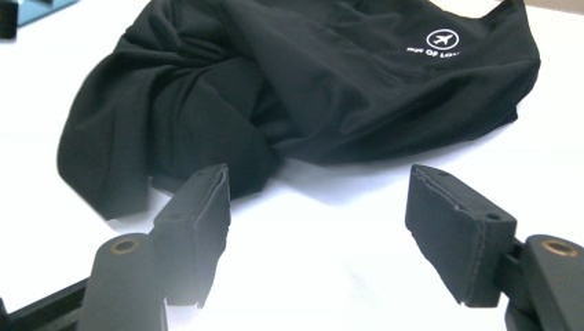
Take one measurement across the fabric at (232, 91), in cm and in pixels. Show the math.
Real span ≈ 31.5 cm
Opposite edges: (68, 120), (533, 40)
Span in the image = √((533 - 68)² + (120 - 40)²) = 472 px
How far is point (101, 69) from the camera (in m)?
0.19
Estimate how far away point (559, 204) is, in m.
0.15
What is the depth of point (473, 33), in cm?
23.4
